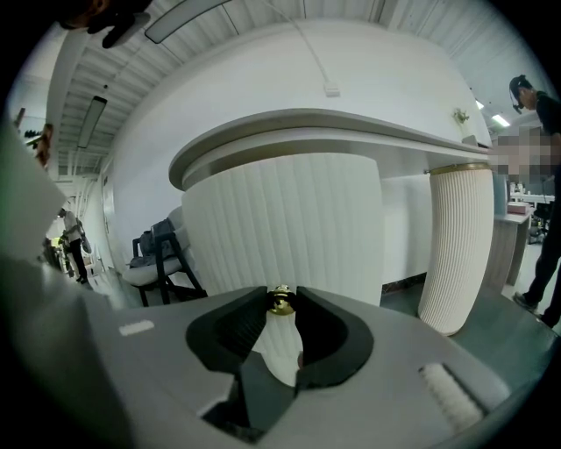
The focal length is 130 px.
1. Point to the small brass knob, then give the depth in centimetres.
280,301, 9.6 cm
